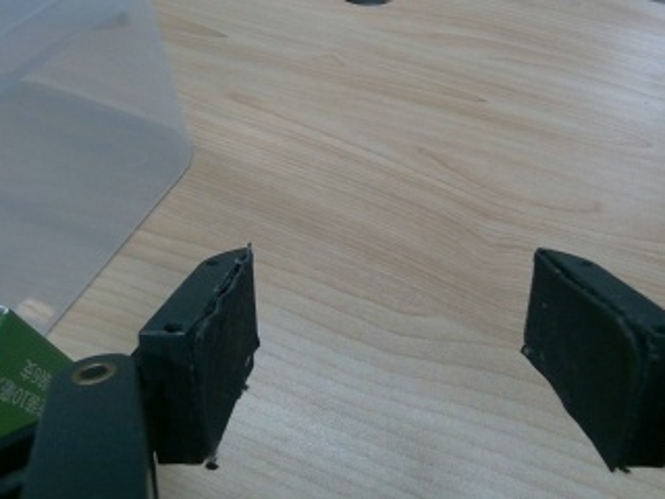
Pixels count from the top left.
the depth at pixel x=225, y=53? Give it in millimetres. 296 millimetres
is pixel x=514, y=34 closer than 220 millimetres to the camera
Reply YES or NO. NO
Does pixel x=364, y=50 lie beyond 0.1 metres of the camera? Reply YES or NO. YES
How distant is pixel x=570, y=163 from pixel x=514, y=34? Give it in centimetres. 12.8 centimetres
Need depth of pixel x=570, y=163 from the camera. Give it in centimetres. 24.1 centimetres
